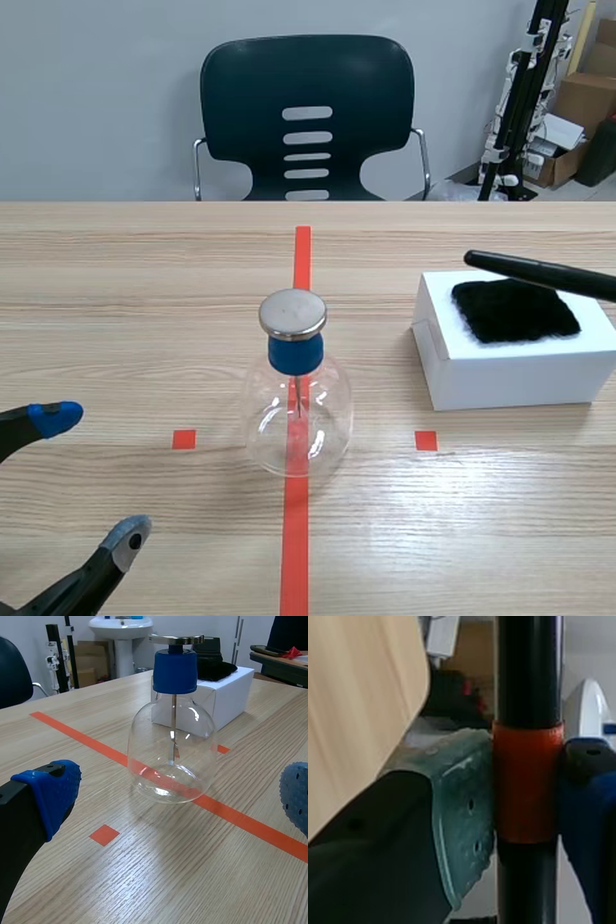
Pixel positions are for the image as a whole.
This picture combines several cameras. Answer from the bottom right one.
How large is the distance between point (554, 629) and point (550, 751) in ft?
0.07

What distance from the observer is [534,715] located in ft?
0.36

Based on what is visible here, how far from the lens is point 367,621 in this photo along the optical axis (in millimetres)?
564

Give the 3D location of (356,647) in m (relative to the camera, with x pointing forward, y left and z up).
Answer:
(0.547, 0.089, 0.107)

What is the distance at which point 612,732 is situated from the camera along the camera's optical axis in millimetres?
2521

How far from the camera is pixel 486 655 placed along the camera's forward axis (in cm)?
234.1

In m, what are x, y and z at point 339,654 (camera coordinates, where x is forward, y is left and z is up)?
(0.522, 0.098, 0.096)

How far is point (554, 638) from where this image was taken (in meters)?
0.10

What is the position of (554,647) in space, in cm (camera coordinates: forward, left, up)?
(10.6, -1.6, 2.2)

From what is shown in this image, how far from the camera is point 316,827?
498 mm

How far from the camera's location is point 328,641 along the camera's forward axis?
1.660ft

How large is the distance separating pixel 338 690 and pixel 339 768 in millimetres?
64

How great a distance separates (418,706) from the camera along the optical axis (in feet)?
2.22

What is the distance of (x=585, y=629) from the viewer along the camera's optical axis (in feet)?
8.10

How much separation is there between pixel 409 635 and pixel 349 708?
0.15 meters
